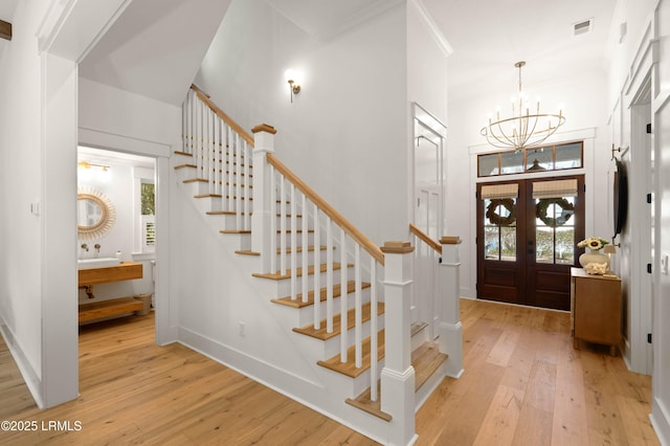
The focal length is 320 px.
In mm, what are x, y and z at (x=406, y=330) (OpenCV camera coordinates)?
(440, 658, 1967)

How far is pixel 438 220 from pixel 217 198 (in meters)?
2.50

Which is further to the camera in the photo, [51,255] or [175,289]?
[175,289]

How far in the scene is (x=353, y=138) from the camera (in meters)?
3.35

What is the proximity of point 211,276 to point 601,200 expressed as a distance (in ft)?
17.7

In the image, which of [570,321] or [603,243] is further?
[570,321]

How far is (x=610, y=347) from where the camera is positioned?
10.9 ft

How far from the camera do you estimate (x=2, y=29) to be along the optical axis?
3.11 meters

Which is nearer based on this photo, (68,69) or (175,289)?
(68,69)

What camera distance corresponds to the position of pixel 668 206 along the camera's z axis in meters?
1.81

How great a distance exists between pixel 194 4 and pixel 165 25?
0.32m

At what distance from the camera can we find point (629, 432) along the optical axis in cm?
209

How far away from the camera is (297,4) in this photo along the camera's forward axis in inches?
123

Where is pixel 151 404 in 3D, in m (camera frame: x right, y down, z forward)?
(-1.38, 1.36, 2.41)

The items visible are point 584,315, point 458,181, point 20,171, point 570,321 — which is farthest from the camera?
point 458,181

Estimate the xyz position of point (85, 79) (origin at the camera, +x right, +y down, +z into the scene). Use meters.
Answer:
(-2.36, -1.36, 3.03)

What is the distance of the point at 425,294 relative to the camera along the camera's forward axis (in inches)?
132

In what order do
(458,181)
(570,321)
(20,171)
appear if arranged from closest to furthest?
1. (20,171)
2. (570,321)
3. (458,181)

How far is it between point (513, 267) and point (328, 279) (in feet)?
14.1

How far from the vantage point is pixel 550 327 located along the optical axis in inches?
165

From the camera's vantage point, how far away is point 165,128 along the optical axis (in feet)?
11.8

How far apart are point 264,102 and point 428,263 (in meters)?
2.88

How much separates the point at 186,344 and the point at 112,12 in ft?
10.1
